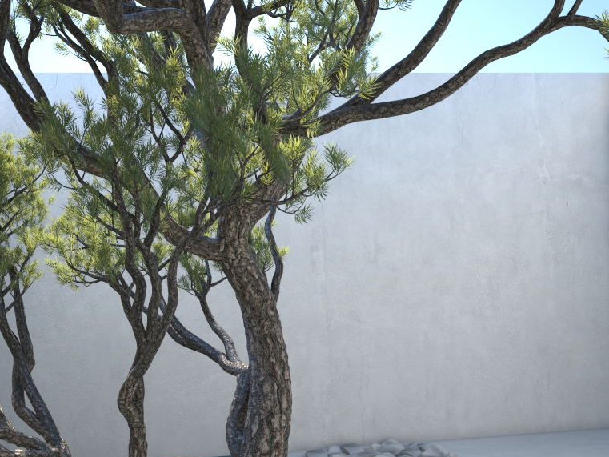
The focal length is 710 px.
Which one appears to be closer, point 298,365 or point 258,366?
point 258,366

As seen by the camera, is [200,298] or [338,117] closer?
[338,117]

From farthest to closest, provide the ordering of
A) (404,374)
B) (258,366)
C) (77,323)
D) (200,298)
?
(404,374), (77,323), (200,298), (258,366)

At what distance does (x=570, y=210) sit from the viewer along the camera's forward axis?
5.59m

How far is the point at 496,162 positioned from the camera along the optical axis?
217 inches

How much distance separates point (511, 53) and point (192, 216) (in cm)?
156

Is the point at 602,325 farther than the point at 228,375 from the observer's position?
Yes

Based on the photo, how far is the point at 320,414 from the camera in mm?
5100

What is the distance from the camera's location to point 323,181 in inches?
55.2

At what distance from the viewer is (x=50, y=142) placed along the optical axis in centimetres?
154

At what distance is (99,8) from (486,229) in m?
4.41

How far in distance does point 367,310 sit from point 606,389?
2.02 meters

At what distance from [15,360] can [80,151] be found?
998mm

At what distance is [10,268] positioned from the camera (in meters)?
2.43

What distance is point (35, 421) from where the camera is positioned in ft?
7.10

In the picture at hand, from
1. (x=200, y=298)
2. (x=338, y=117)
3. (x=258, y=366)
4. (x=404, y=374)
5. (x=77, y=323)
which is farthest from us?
(x=404, y=374)

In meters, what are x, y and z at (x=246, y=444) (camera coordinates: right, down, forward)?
(-0.18, 0.65, 2.09)

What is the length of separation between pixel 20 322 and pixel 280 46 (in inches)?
61.2

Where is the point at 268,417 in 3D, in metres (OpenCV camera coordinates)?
(-0.11, 0.57, 2.10)

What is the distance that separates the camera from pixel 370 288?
5.25m

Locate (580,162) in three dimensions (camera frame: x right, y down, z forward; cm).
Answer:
(213, -50, 564)

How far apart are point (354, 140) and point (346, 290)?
1.11 meters

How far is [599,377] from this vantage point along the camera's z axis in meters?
5.52
